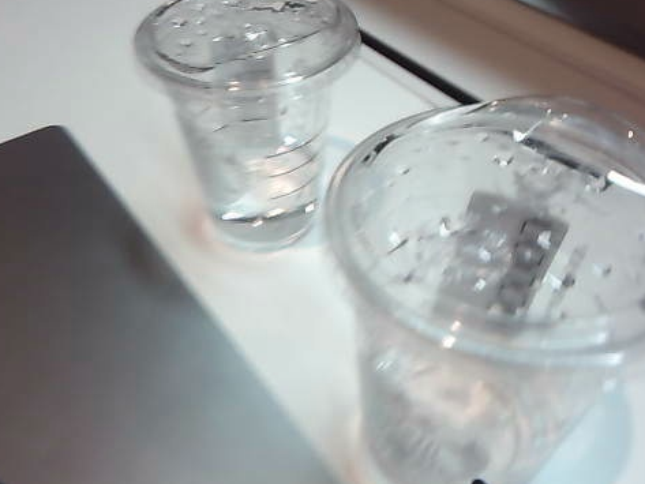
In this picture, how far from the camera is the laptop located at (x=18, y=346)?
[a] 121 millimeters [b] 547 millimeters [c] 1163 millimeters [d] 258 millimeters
d

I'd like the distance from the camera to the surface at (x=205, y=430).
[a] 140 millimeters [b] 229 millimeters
b

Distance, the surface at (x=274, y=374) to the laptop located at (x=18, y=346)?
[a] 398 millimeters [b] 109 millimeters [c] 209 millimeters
b

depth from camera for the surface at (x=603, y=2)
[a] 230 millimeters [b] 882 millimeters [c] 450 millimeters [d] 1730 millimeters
c

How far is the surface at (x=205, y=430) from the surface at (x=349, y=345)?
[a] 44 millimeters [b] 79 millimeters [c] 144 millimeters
b

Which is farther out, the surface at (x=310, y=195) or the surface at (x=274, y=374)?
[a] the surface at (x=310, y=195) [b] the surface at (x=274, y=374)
a

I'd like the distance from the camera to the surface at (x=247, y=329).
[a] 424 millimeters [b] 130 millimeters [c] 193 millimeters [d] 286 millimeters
d

